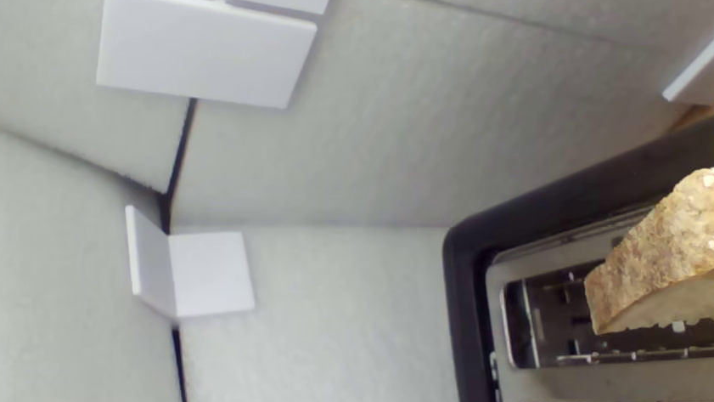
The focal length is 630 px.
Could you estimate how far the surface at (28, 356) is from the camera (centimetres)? 34.7 centimetres.
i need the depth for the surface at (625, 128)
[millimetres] 605 millimetres.
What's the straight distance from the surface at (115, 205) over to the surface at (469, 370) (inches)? 11.3 inches.
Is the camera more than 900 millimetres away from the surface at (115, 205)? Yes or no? No.
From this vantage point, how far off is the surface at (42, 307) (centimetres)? 37.5 centimetres.
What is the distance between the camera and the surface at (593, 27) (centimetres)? 48.6 centimetres.
